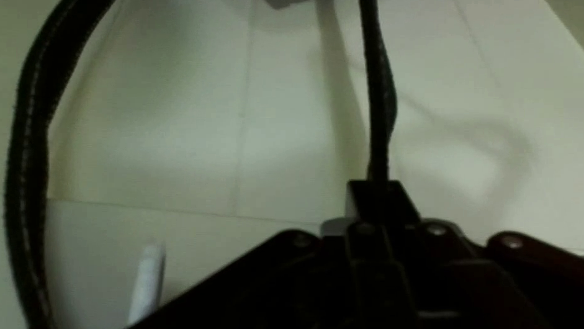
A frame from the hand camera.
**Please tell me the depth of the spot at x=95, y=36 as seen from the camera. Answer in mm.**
264 millimeters

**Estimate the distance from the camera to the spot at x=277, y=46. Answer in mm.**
287 millimeters

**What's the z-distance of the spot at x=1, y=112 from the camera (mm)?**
215 millimeters

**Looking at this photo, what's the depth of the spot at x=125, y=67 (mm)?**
252 millimeters

